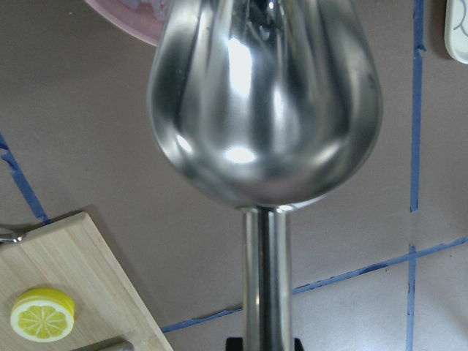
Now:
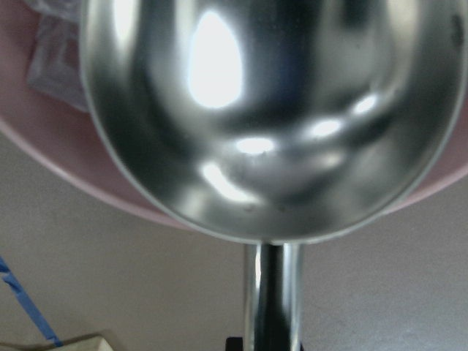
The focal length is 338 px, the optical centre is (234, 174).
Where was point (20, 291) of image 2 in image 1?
[16, 169]
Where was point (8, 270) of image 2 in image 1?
[6, 148]
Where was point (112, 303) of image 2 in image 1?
[96, 178]
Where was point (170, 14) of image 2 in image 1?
out of view
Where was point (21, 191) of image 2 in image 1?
[25, 73]
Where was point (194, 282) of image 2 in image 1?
[163, 157]
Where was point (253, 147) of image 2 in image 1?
out of view
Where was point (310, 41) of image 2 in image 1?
out of view
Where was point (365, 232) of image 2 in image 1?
hidden
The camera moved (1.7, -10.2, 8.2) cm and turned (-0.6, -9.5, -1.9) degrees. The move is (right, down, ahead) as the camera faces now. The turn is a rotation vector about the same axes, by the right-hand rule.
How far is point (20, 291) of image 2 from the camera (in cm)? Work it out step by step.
Same point in image 1: (16, 169)
Lens distortion: small
With the camera's turn undone = (16, 169) rotated by (0.6, 9.5, 1.9) degrees = (89, 160)
Disparity in y = 160 - 291 = -131 px
Pixels from centre = 160 - 174 = -14 px
Depth = (focal length * move down - pixels from centre * move ahead) / disparity = (338 * (-10.2) - (-14) * 8.2) / (-131) = (-3447.6 - (-114.8)) / (-131) = -3332.8 / (-131) = 25.4 cm
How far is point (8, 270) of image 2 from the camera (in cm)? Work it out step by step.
Same point in image 1: (6, 148)
Lens distortion: small
With the camera's turn undone = (6, 148) rotated by (0.6, 9.5, 1.9) degrees = (81, 141)
Disparity in y = 141 - 270 = -129 px
Pixels from centre = 141 - 174 = -33 px
Depth = (focal length * move down - pixels from centre * move ahead) / disparity = (338 * (-10.2) - (-33) * 8.2) / (-129) = (-3447.6 - (-270.6)) / (-129) = -3177 / (-129) = 24.6 cm
